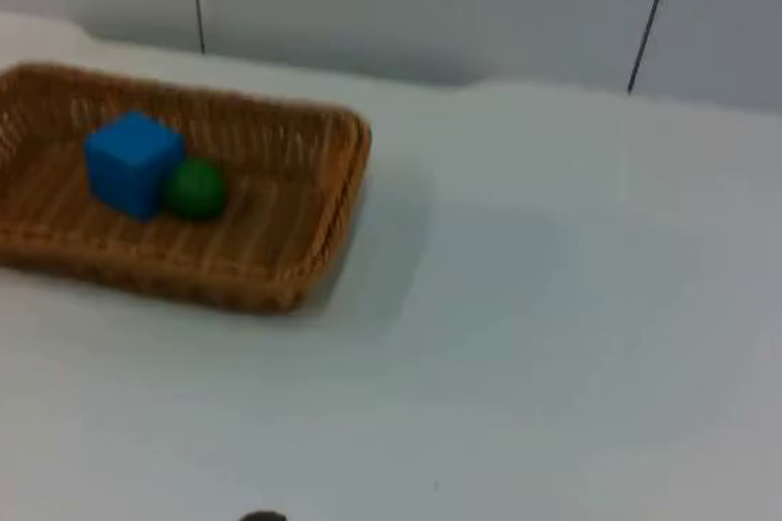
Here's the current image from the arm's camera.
Before I pick it up, is the green ball wider than 10 centimeters? Yes or no? Answer: no
Is the blue block's width bigger than 9 centimeters? Yes or no? Answer: no
Estimate the real-world distance between the green ball at 194,194 and the blue block at 130,153. (Unit: centimetres) Tell me briefly. Answer: Straight line: 5 centimeters.
